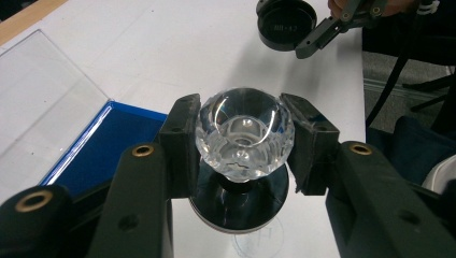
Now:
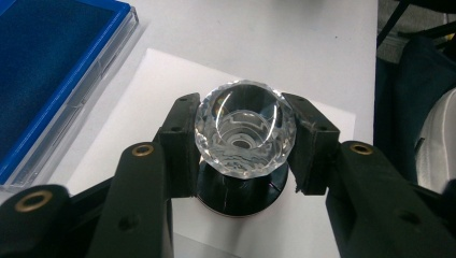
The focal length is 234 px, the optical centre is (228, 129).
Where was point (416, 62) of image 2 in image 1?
[406, 139]
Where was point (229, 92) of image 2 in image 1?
moved
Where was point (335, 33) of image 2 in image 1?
hidden
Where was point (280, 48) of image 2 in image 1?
hidden
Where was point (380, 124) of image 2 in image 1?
hidden
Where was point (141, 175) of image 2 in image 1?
on the gripper
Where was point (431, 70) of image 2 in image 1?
[420, 145]
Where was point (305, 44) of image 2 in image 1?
hidden
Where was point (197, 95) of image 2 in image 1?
on the gripper
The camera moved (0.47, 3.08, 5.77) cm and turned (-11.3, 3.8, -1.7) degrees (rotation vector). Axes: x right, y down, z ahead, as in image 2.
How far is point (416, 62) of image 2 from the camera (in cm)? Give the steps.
Match in image 1: (406, 139)
Lens distortion: small
With the camera's turn undone = (406, 139) rotated by (11.3, -3.8, 1.7) degrees = (384, 98)
Parallax in y = 98 - 62 = 36 px
Pixels from centre = 98 - 129 = -31 px
Depth = (focal length * move down - pixels from centre * move ahead) / parallax = (234 * 3.08 - (-31) * 5.77) / 36 = (720.72 - (-178.87)) / 36 = 899.59 / 36 = 25.0 cm
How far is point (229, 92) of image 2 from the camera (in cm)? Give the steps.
Match in image 1: it moved, so can't triangulate
Depth ≈ 9.8 cm
